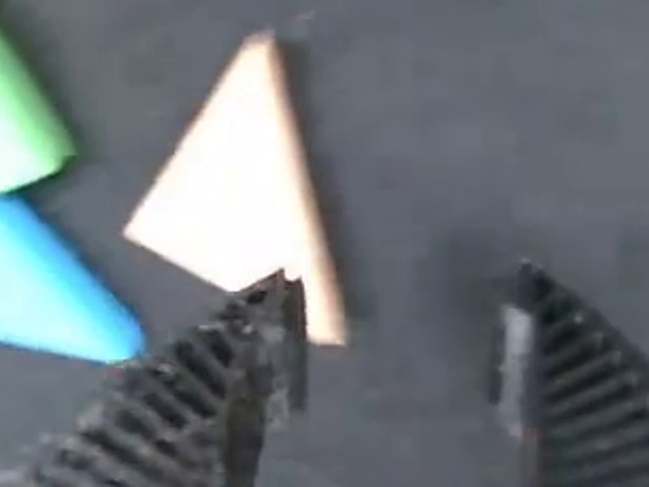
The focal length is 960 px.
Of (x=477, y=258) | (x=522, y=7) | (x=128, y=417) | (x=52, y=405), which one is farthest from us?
(x=52, y=405)

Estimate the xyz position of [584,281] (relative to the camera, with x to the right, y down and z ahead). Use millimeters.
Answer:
(41, 6, 149)

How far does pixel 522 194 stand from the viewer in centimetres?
14.3

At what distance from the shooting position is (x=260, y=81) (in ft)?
0.452

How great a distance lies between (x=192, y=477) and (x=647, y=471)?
45 millimetres

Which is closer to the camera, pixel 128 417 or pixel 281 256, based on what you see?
pixel 128 417

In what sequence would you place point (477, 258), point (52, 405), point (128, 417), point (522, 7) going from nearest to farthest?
point (128, 417), point (522, 7), point (477, 258), point (52, 405)

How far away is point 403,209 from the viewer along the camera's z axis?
0.482ft

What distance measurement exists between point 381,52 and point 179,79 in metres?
0.030

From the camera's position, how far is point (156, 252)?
15.6 cm

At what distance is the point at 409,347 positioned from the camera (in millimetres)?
160

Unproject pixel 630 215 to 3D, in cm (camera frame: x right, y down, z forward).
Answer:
(4.7, -0.4, 14.3)

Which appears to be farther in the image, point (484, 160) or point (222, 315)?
point (484, 160)

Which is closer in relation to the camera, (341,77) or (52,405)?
(341,77)

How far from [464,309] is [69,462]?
7.4 centimetres

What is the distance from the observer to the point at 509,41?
13.2 centimetres

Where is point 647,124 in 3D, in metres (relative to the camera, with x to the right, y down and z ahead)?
(0.047, -0.017, 0.135)

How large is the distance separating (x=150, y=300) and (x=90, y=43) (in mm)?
44

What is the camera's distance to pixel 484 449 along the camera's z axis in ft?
0.555

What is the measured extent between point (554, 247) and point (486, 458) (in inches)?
1.74

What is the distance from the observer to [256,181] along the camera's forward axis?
5.74 inches

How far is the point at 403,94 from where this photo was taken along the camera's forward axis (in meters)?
0.138

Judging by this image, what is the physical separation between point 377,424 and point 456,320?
2.6 centimetres
